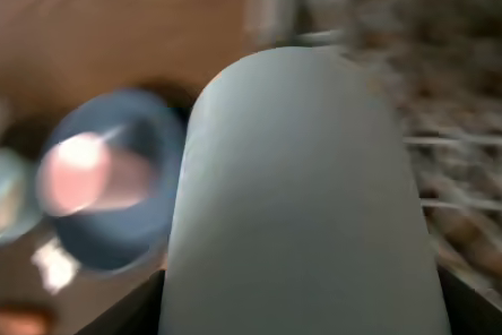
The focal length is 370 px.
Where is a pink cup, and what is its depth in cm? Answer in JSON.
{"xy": [94, 177], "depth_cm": 36.3}
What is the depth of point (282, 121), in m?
0.083
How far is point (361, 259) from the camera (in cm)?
6.8
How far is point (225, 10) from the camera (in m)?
0.438
